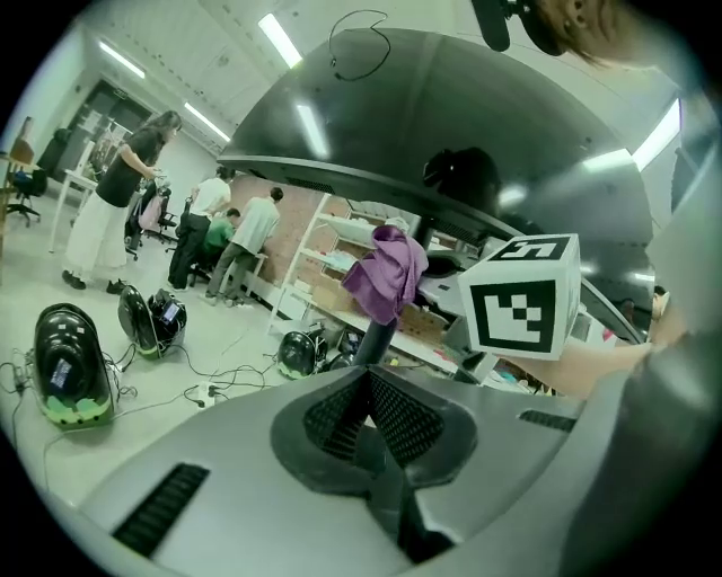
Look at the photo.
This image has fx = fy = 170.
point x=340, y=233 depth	2212 mm
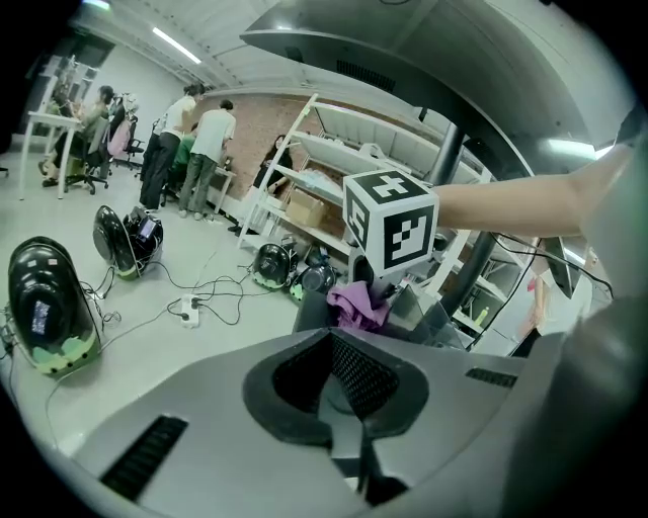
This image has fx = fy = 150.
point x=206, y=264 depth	1096 mm
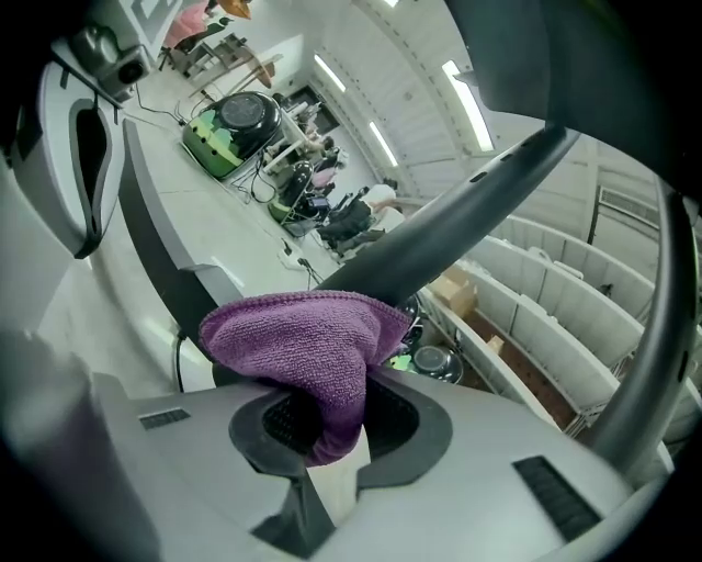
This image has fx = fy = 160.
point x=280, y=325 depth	79 mm
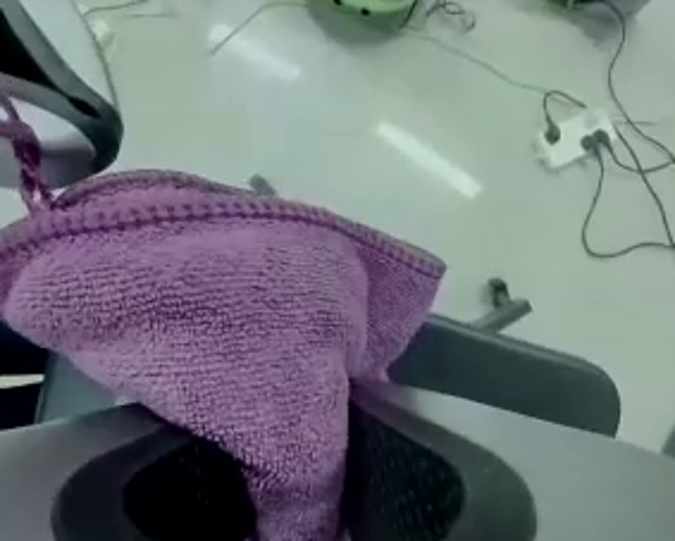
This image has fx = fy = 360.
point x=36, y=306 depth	67 mm
